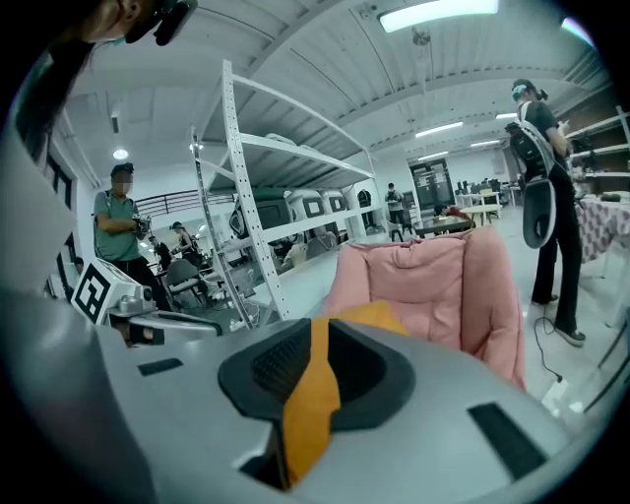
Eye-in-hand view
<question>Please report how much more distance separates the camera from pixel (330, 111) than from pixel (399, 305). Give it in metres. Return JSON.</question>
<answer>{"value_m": 1.592}</answer>
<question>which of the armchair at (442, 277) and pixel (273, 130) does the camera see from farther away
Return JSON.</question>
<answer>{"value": "pixel (273, 130)"}</answer>
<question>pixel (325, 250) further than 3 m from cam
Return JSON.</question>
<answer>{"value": false}</answer>
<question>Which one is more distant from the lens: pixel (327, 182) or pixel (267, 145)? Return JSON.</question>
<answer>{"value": "pixel (327, 182)"}</answer>
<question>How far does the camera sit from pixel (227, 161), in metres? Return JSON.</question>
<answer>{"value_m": 0.588}</answer>
